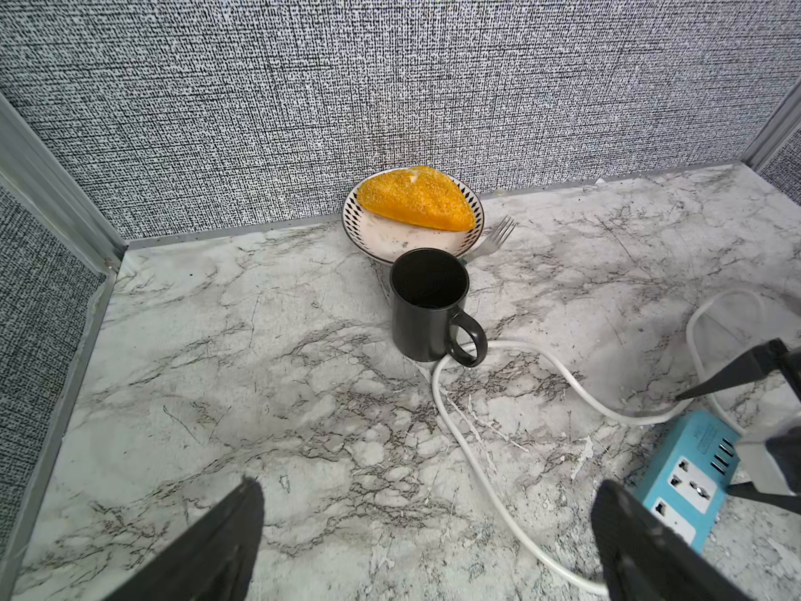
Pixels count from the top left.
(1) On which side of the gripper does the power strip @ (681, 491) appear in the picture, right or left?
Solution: Right.
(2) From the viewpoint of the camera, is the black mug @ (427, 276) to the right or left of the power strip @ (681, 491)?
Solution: Left.
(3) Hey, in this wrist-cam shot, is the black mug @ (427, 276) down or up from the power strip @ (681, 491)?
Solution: Up.
